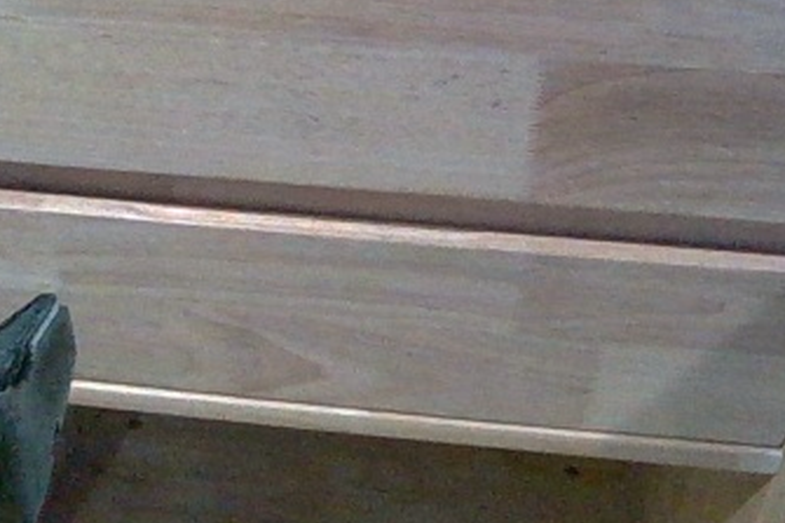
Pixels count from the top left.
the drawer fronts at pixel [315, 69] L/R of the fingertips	left
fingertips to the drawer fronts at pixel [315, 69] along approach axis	12.0 in
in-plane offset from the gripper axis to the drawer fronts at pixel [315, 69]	1.1 in left; 4.5 in down
